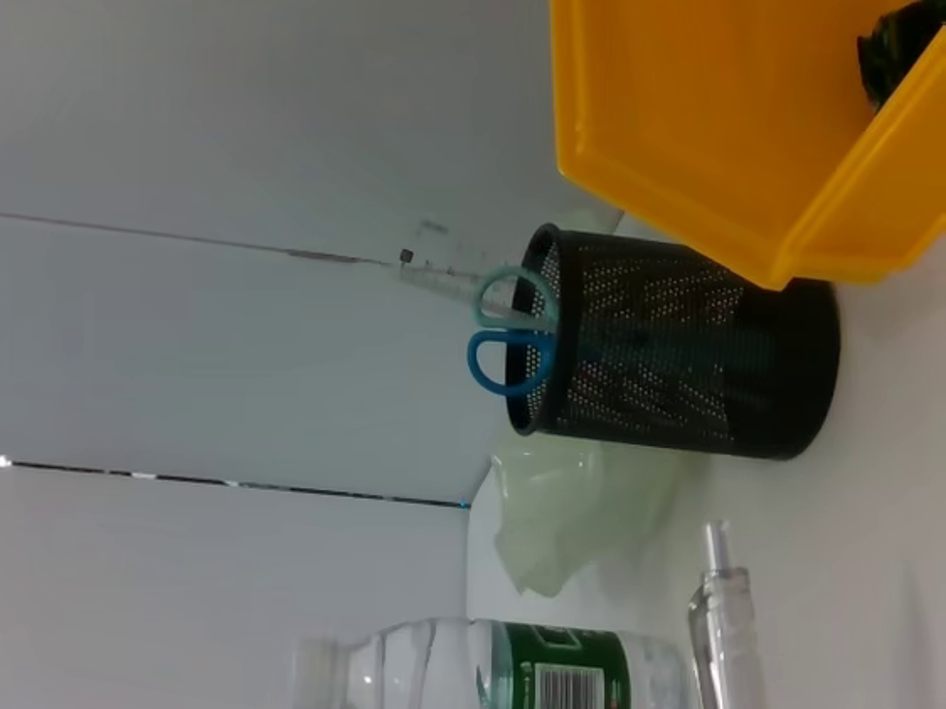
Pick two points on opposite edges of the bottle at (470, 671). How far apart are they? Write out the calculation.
Actual size ≈ 17.5 cm
Edges: (295, 671), (684, 671)
Apparent size = 684 - 295 = 389 px
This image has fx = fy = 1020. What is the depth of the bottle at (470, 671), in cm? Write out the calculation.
Distance = focal length × actual size / apparent size = 1020 × 17.5 / 389 = 45.9 cm
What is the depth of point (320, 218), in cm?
65.9
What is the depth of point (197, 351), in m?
0.802
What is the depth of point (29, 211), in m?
0.664
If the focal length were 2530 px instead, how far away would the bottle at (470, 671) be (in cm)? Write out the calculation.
Distance = focal length × actual size / apparent size = 2530 × 17.5 / 389 = 113.8 cm
